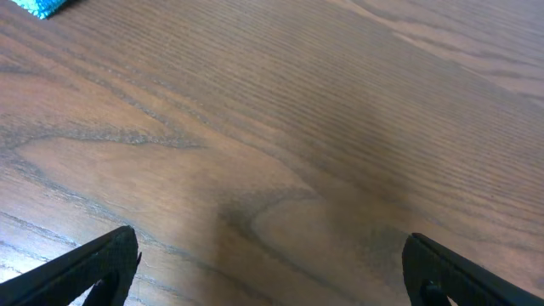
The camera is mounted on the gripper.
Can you tell me which is farther away, point x=291, y=117 or point x=490, y=101? point x=490, y=101
Report the depth difference of point x=444, y=165 with respect to point x=51, y=56. A rough figure will do. 44 mm
need distance point x=51, y=56 to point x=291, y=117
A rough figure will do. 164 mm
How far does point x=184, y=66 lie from the point of view of this shot? A rough figure will do. 197 mm
Tell me how far into the scene point x=298, y=42 sits, measured from the camera. A rough figure will do. 231 mm
How far is point x=283, y=81 from me, looking through this camera? A rough figure will do. 213 mm
Distance of point x=490, y=101 relative to point x=283, y=81? A rough figure will do. 206 mm
Calculate the distance from point x=184, y=66 to point x=298, y=42. A rough figure will do. 96 mm
